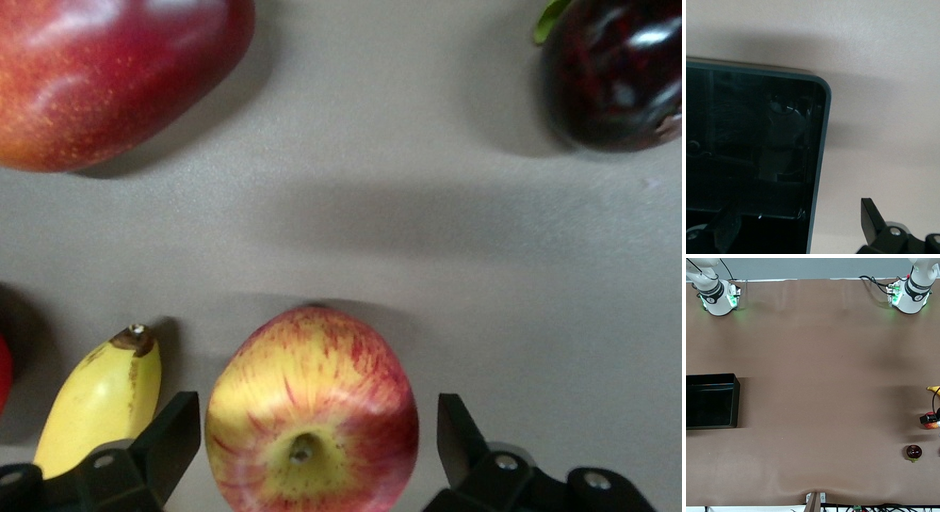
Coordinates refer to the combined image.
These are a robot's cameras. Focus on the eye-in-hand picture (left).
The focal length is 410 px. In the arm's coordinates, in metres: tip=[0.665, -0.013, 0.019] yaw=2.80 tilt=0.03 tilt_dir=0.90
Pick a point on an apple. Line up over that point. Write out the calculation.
Apple: at (310, 415)
Going straight down, the gripper lands at: (318, 416)
Offset right in the image ≈ 0.001 m
Offset up in the image ≈ 0.023 m
Image right, in the arm's axes = (cos(yaw), sin(yaw)) = (cos(2.80), sin(2.80)) = (-0.942, 0.335)
Image up, in the arm's axes = (-sin(yaw), cos(yaw)) = (-0.335, -0.942)
Move = offset right × image right + offset up × image up = 0.001 × (-0.942, 0.335) + 0.023 × (-0.335, -0.942) = (-0.009, -0.021) m
Goal = tip + move = (0.665, -0.013) + (-0.009, -0.021) = (0.656, -0.034) m
Length of the move = √((-0.009)² + (-0.021)²) = 0.023 m
Already lined up (within 0.02 m)? 0.023 ≥ 0.02, so no
